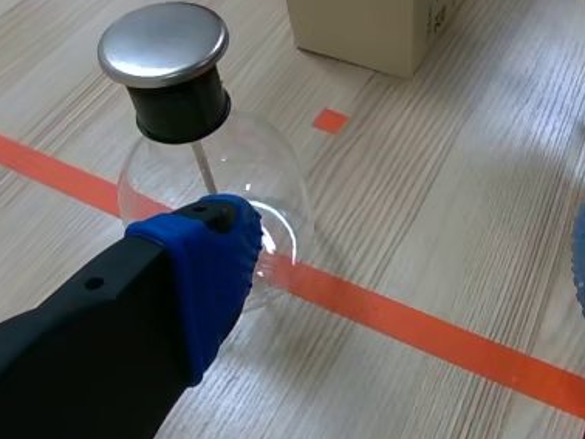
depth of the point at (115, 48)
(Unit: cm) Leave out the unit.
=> 23.6
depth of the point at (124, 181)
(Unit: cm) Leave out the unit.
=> 29.8
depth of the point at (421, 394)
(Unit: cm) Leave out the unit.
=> 29.5
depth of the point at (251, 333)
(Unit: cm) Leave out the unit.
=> 33.0
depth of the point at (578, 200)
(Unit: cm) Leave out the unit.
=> 34.2
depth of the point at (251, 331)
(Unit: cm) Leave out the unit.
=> 33.0
